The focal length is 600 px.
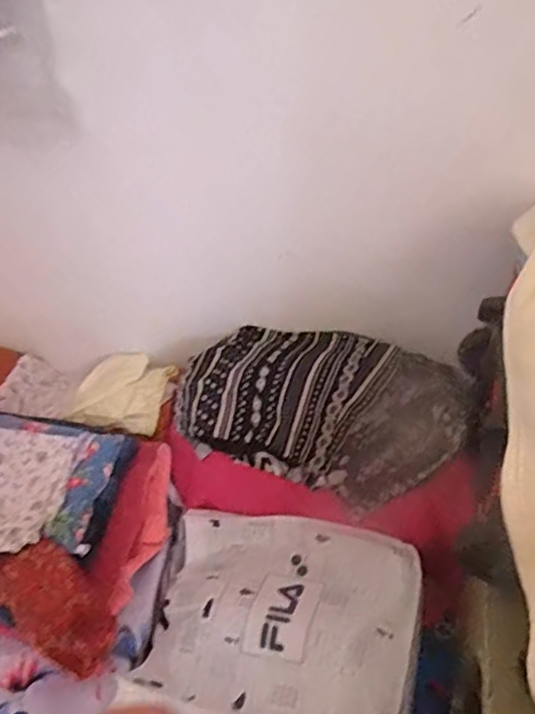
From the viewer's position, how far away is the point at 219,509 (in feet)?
3.527

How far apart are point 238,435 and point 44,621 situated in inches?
15.37

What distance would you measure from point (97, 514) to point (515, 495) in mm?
661

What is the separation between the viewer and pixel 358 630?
2.709 feet

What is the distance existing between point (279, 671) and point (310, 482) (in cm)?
28.2

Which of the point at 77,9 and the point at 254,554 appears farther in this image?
the point at 254,554

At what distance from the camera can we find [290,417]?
0.926 meters

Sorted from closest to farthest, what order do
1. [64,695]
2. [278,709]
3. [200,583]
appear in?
[278,709], [64,695], [200,583]

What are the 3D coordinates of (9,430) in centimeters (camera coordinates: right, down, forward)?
(-44.2, 12.7, 101.3)

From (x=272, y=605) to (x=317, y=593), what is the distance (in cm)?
7.2

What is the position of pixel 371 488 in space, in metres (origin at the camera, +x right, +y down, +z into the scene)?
(0.160, 0.204, 0.917)

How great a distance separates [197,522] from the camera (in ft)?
3.479

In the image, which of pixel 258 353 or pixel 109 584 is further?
pixel 258 353

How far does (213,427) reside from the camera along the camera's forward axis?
0.969 meters

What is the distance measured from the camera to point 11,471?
0.977m

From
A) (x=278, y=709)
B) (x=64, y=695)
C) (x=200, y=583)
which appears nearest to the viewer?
(x=278, y=709)

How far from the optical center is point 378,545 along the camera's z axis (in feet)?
3.057

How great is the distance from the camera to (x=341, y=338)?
1.081 metres

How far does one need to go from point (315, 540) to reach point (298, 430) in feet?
0.670

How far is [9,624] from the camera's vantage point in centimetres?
86.7

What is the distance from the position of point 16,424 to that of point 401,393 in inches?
26.54

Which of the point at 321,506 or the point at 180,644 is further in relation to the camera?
the point at 321,506

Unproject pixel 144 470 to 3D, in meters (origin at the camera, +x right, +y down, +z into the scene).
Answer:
(-0.215, 0.199, 1.030)
